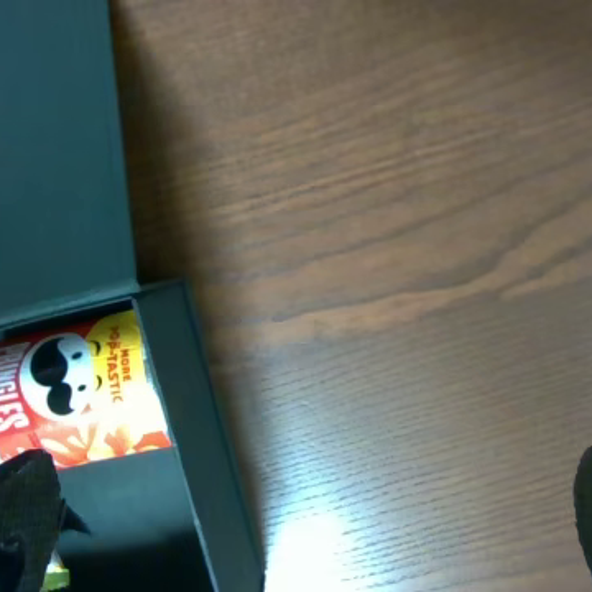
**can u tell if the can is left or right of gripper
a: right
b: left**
b

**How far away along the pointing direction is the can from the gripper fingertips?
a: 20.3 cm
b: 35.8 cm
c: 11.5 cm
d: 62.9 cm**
c

